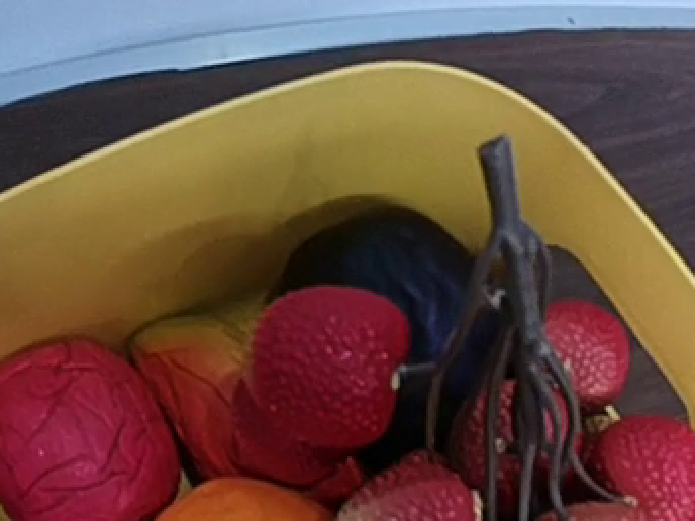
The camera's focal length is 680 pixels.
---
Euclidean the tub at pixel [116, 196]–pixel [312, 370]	2.8in
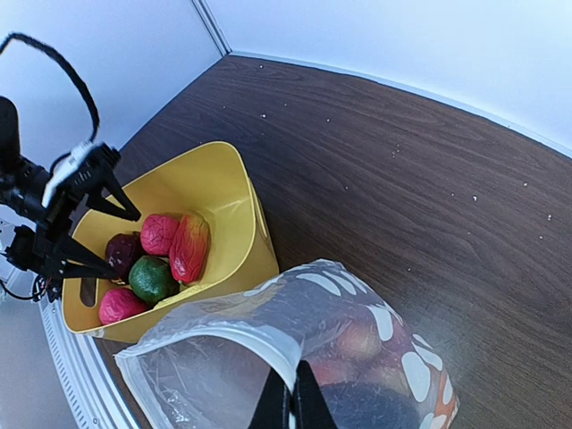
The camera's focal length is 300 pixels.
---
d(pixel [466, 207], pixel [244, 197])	12.6in
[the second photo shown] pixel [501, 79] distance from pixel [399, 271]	13.4in
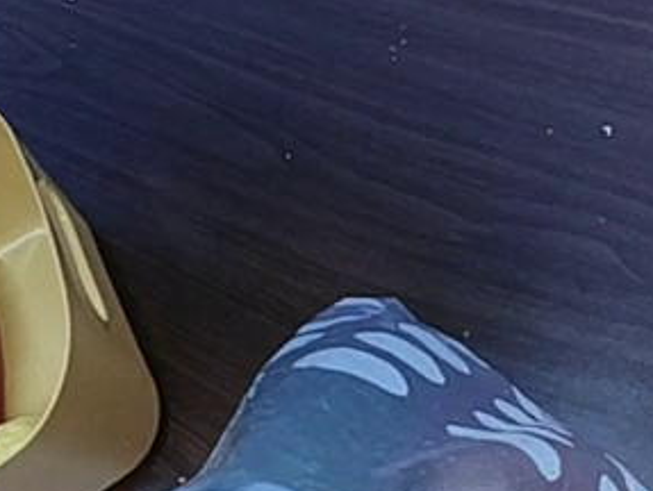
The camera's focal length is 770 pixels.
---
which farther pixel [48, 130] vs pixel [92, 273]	pixel [48, 130]
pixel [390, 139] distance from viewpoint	17.0in
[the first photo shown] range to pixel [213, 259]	8.7in
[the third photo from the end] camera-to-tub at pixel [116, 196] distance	6.8in
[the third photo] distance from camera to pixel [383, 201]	16.4in
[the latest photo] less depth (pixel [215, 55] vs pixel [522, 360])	pixel [522, 360]
